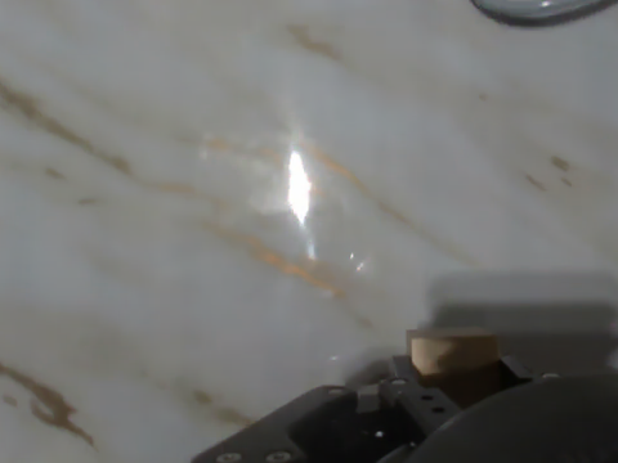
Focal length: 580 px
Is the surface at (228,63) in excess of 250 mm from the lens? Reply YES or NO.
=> YES
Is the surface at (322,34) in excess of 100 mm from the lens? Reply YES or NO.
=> YES
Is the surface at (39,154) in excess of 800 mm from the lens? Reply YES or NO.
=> NO
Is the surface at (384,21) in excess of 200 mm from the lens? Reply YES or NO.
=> YES
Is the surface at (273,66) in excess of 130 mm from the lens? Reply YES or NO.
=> YES
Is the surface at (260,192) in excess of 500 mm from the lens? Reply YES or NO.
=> NO
